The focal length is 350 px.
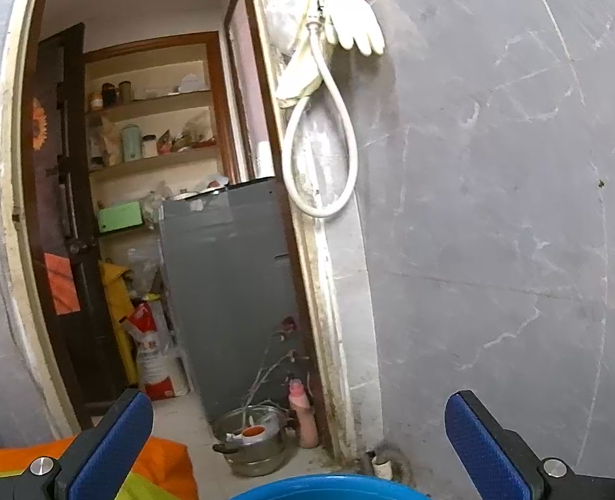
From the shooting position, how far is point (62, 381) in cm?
64.8

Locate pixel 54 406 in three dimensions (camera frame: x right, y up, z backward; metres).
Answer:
(-0.595, -0.348, -0.595)

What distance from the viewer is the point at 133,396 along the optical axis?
0.09 m

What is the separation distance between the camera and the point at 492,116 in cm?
42.6

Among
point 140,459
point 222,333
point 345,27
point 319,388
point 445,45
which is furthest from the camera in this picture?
point 222,333

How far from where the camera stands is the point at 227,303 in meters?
1.12

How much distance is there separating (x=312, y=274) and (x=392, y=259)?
201 mm

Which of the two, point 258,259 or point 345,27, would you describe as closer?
point 345,27

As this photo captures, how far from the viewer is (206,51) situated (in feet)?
6.21

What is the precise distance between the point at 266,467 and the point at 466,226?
844mm

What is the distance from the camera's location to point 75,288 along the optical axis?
128.3 centimetres

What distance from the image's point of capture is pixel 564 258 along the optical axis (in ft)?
1.17

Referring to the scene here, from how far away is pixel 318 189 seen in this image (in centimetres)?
82.4

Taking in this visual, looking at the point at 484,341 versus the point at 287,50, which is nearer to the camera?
the point at 484,341

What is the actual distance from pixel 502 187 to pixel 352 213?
43.6 cm

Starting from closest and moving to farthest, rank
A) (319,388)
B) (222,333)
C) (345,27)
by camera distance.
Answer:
1. (345,27)
2. (319,388)
3. (222,333)

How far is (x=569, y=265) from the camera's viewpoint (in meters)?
0.35

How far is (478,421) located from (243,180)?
1.95 meters

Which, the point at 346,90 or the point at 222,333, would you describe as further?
the point at 222,333

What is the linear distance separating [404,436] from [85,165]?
1715 millimetres

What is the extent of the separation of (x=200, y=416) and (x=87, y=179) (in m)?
1.21

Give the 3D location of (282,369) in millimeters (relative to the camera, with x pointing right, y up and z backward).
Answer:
(-84, -398, -1117)

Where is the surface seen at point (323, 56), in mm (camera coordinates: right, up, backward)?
(36, 411, -658)
